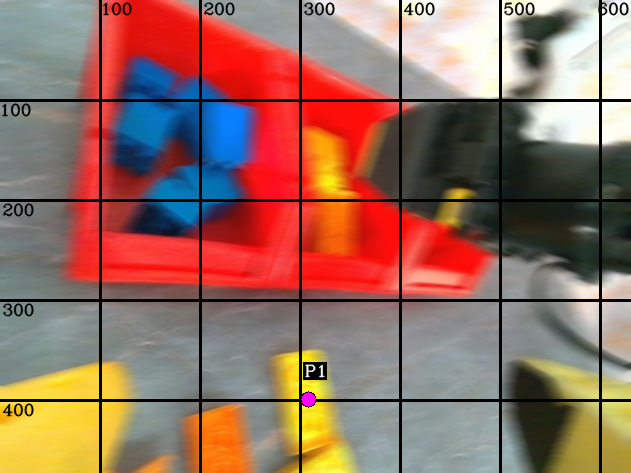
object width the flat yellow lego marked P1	3.4 cm
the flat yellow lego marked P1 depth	26.9 cm
